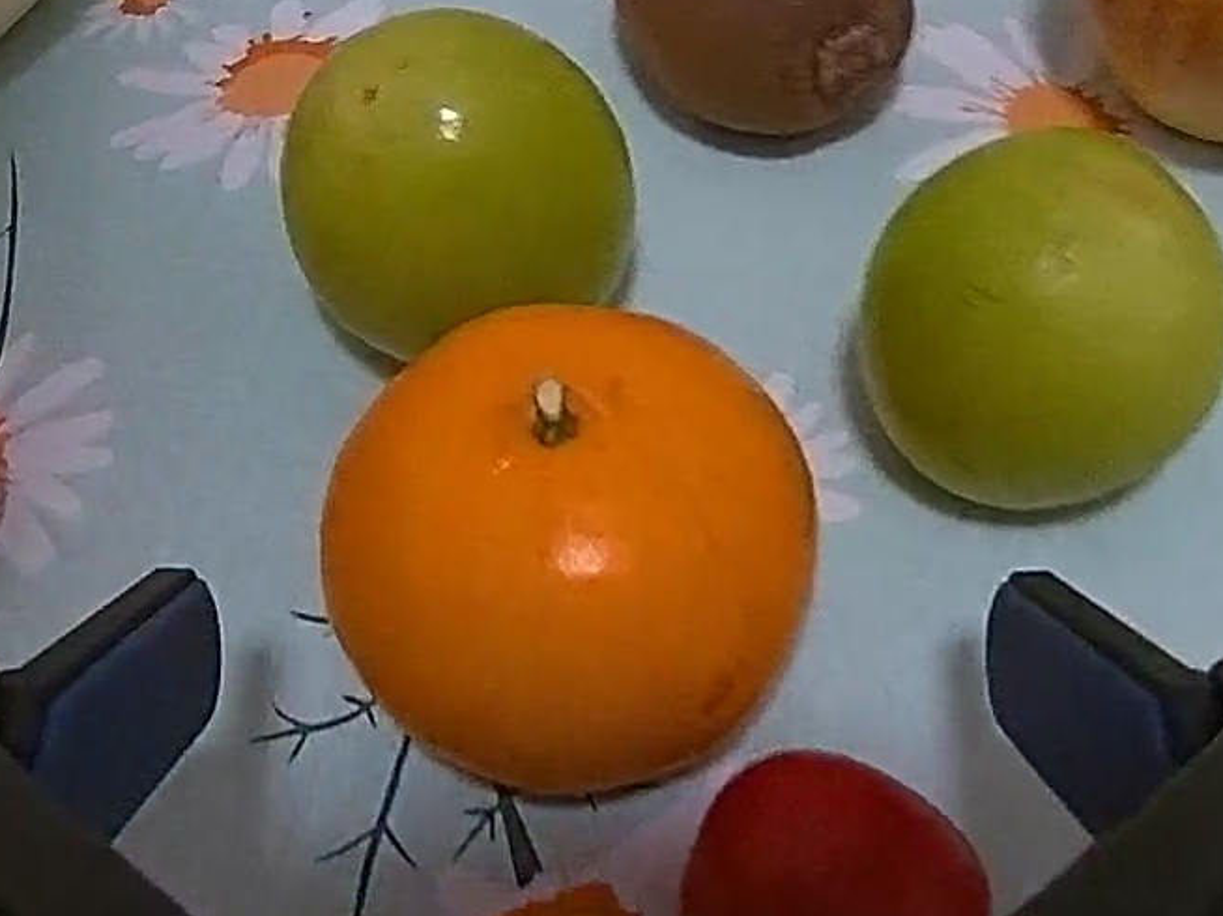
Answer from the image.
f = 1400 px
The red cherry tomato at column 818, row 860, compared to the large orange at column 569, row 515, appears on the right side in the image.
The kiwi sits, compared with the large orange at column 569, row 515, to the right in the photo.
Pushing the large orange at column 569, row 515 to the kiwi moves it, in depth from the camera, farther
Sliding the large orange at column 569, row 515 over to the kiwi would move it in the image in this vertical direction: up.
